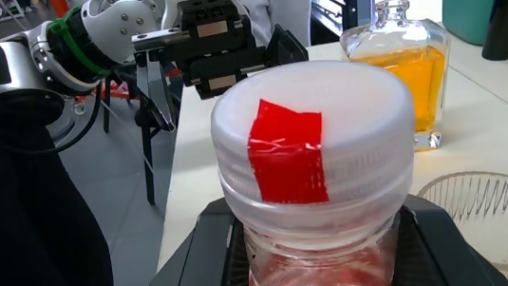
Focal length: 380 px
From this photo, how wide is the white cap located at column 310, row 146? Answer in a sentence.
I'd put it at 34 mm.

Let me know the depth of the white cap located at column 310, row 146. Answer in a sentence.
That's 56 mm.

